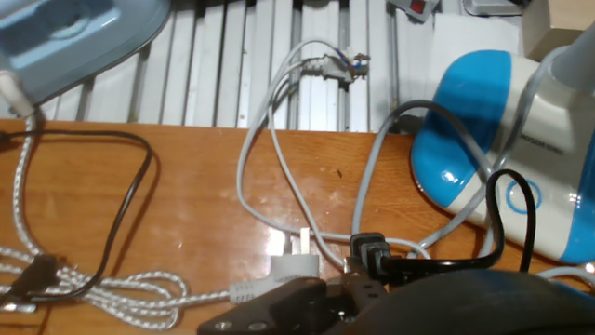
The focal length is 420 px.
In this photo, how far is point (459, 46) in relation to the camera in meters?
0.394

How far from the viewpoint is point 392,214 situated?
34.4cm

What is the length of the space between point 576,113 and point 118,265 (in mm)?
380

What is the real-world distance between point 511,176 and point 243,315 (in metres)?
0.265

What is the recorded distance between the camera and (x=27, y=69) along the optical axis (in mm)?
334

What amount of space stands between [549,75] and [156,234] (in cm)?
32.9

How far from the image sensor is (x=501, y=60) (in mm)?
358

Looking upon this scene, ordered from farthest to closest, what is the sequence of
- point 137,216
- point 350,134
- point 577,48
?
point 350,134 > point 137,216 > point 577,48

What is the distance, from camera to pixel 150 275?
12.46 inches

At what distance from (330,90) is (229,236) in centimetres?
15.7

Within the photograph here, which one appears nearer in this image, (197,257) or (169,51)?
(197,257)

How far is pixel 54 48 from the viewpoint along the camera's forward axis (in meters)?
0.334

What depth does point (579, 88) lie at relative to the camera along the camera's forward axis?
31.9cm

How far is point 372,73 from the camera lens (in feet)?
1.268

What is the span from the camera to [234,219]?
34.0 cm

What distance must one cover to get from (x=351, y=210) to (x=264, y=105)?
112 millimetres

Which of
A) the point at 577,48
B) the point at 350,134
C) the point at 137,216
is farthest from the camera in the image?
the point at 350,134

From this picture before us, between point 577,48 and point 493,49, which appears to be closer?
point 577,48

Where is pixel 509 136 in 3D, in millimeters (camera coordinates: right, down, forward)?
(159, -25, 325)

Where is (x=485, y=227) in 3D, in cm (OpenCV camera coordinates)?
(14.1, 4.5, 32.6)

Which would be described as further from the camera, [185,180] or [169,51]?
[169,51]

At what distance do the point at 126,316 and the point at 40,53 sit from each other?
0.215 metres

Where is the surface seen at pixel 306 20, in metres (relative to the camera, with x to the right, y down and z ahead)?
(0.003, -0.141, 0.401)
